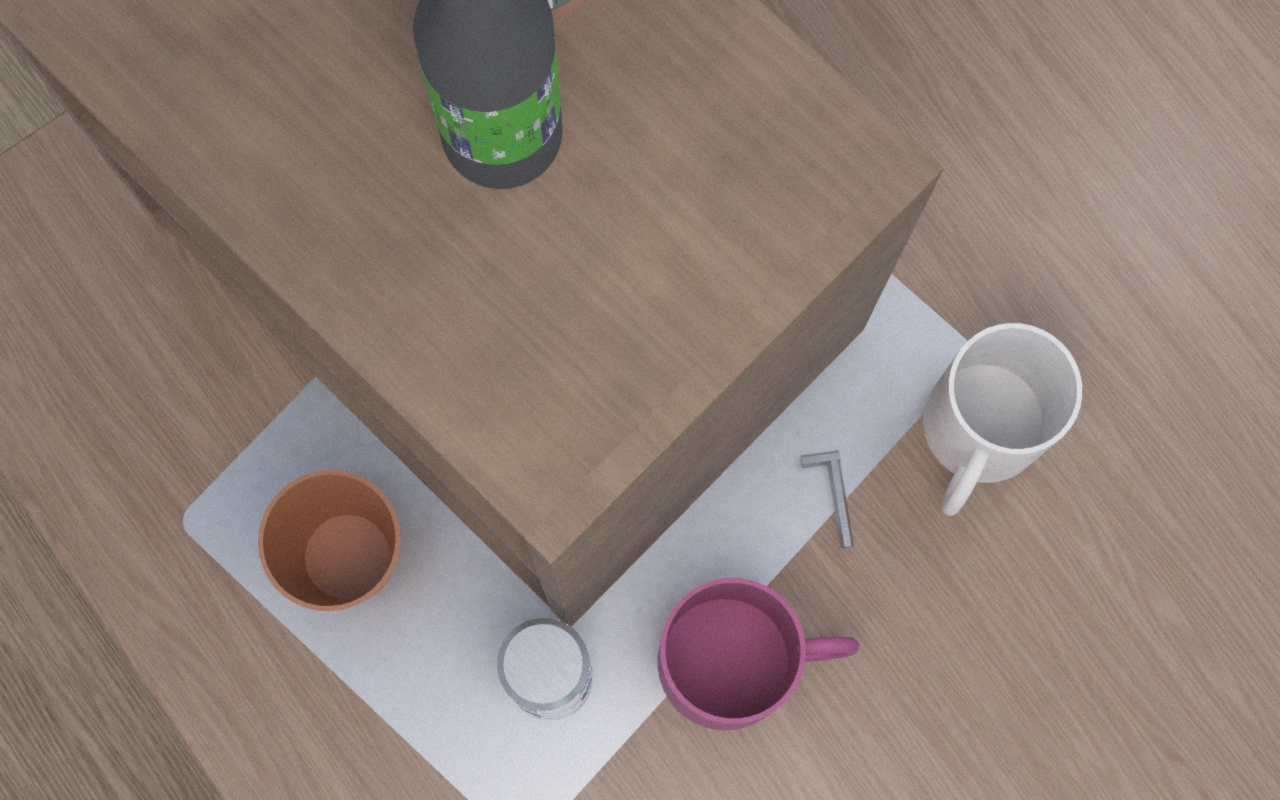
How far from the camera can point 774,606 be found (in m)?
1.27

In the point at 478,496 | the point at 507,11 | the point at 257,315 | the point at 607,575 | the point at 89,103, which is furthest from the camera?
the point at 257,315

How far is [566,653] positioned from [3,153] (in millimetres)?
527

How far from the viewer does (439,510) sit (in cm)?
135.0

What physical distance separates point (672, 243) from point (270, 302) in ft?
0.92

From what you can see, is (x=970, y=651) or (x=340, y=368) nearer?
(x=340, y=368)

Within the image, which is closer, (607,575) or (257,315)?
(607,575)

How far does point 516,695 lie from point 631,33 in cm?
38.8

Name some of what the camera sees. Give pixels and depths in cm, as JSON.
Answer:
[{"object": "hex key", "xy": [836, 490], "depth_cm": 134.7}, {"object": "cup", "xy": [329, 540], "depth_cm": 134.2}]

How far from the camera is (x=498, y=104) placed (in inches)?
35.66

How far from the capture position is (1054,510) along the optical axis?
1354mm

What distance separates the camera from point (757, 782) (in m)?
1.32

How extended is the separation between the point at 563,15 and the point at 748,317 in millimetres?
178

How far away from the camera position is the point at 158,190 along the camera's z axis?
3.931 ft

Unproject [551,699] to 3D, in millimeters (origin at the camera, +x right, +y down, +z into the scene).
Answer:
(-50, 170, 1194)

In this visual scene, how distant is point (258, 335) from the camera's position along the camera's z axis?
54.03 inches

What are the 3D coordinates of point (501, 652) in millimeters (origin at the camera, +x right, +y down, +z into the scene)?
(-79, 144, 1202)

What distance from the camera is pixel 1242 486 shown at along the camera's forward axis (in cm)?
135.8
